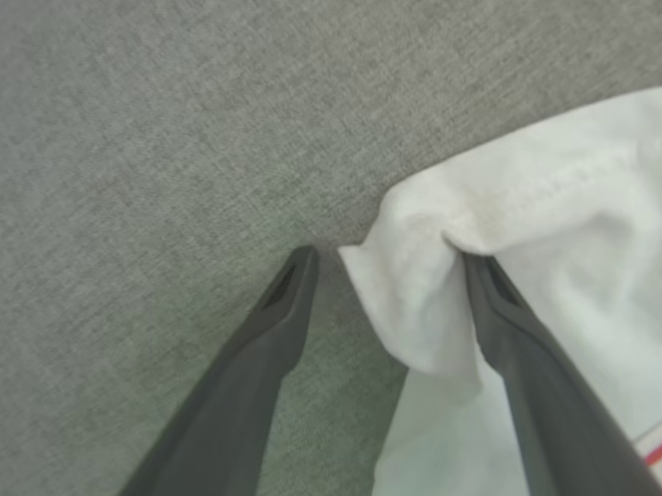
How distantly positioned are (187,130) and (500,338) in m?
0.089

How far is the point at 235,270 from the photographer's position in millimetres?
103

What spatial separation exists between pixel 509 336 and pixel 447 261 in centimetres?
2.4

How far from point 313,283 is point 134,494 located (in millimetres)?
53

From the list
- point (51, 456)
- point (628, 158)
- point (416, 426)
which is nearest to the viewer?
point (628, 158)

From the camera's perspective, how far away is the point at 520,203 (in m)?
0.081

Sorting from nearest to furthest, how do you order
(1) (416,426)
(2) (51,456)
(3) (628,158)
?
(3) (628,158) < (1) (416,426) < (2) (51,456)

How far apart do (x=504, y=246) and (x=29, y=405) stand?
144mm

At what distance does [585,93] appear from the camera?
0.262 feet

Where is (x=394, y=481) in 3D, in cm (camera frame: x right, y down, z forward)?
(1.8, 6.4, 10.4)

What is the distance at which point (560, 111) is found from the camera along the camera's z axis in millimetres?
82

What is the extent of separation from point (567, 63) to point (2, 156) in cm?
15.1

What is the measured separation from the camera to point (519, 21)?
8.0 centimetres

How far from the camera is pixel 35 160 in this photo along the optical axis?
0.109 metres

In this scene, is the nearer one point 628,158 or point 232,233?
point 628,158

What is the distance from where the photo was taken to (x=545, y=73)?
0.265 feet

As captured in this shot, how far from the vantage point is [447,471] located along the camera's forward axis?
9.7 cm

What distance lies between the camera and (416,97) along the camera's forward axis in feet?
0.286

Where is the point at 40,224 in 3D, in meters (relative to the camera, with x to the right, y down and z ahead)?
(-0.079, -0.007, 0.111)

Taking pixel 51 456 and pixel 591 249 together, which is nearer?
pixel 591 249

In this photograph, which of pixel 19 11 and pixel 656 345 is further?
pixel 19 11

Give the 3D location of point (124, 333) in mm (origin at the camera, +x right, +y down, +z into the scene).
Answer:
(-57, 23, 111)

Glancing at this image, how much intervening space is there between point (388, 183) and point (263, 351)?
48 mm
